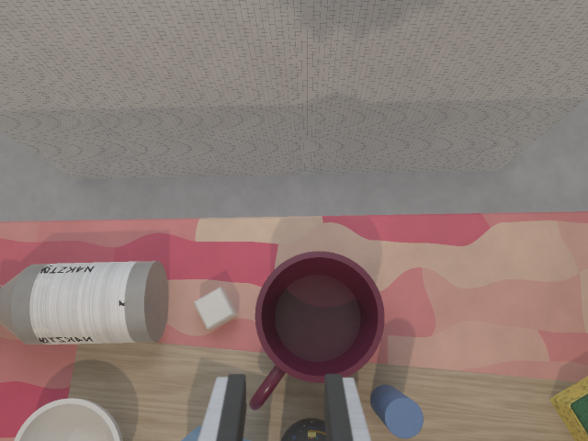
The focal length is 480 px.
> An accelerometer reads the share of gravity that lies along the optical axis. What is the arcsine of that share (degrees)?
77°
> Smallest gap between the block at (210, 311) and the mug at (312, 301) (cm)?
2.7 cm
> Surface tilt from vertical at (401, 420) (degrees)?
90°
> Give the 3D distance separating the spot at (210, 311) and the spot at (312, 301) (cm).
8.8 cm
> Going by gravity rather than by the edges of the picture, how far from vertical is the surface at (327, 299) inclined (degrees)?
90°
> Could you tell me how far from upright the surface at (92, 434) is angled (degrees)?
90°
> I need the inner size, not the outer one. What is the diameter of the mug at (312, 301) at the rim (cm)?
8.4 cm
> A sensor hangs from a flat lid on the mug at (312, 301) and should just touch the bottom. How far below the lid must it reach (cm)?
7.3 cm
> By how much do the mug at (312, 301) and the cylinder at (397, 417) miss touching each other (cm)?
3.0 cm
